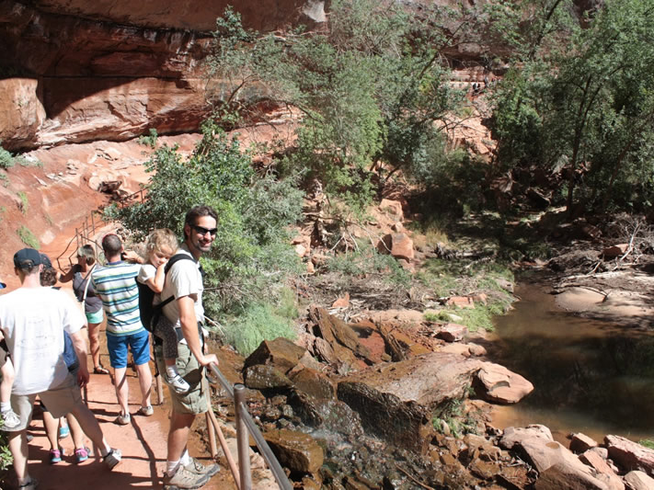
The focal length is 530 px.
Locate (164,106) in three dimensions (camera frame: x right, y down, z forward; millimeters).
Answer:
(-5572, -4757, 18102)

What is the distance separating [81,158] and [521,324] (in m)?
13.7

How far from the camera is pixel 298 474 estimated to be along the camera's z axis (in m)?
5.51

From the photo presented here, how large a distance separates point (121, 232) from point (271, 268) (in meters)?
4.29

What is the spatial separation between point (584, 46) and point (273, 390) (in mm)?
16554

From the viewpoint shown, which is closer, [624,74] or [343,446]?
[343,446]

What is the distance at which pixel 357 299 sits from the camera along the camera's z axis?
13.2 meters

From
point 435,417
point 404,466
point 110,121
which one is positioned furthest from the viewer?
point 110,121

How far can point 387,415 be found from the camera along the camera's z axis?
702 cm

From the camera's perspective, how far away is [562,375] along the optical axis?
10244mm

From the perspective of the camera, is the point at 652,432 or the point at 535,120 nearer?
the point at 652,432

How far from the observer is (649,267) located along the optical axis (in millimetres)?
15549

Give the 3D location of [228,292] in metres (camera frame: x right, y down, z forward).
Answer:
(-1.75, 0.85, 9.40)

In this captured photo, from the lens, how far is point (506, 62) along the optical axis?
2145 centimetres

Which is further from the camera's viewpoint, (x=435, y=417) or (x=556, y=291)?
(x=556, y=291)

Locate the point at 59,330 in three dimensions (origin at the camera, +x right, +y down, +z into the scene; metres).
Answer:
(-1.82, 0.58, 3.61)

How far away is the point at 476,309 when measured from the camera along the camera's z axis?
1353 centimetres

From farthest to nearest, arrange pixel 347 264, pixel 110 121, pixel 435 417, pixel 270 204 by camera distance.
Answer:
pixel 110 121 → pixel 347 264 → pixel 270 204 → pixel 435 417

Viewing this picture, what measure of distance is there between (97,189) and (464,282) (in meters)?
11.2

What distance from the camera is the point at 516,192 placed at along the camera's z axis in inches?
882

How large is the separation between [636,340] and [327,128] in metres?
9.93

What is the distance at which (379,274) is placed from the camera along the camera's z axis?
14380 millimetres

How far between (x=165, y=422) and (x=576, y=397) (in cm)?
755
